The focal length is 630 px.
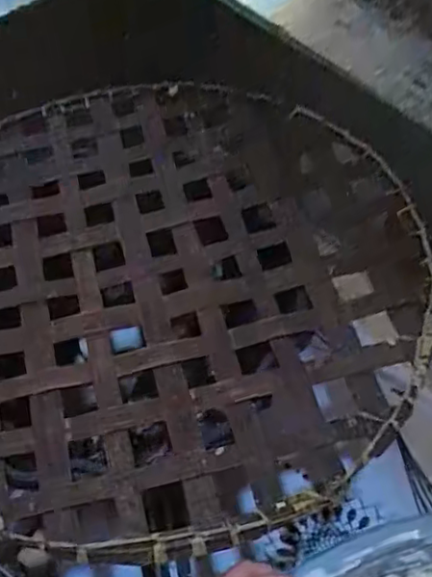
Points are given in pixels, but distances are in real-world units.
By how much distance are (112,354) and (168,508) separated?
0.113m

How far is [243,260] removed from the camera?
439 mm

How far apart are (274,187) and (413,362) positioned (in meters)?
0.168

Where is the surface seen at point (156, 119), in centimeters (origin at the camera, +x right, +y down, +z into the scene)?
(-4.9, -13.1, 53.7)

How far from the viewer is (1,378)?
0.394 metres

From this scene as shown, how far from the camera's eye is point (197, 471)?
34.3 centimetres

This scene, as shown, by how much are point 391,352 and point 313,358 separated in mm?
45

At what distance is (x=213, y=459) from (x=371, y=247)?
0.587 feet

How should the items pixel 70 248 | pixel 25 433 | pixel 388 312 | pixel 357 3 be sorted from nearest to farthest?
pixel 25 433 → pixel 388 312 → pixel 70 248 → pixel 357 3

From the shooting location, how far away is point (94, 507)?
0.334 m

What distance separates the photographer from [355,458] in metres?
0.338

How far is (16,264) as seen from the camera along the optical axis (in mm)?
448

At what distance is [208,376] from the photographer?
1.268ft

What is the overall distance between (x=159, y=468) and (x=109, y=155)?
0.883 ft

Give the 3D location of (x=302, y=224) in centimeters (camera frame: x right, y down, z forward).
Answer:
(5.7, -4.0, 44.8)

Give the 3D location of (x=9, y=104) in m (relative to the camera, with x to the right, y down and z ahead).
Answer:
(-0.167, -0.144, 0.527)

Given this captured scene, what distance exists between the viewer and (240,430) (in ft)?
1.189

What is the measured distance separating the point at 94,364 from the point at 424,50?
0.548 m

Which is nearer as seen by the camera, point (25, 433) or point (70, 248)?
point (25, 433)

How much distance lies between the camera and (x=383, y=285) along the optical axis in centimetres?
41.6

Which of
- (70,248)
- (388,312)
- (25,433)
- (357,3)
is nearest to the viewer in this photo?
(25,433)

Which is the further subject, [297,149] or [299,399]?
[297,149]

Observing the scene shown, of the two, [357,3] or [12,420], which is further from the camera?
[357,3]
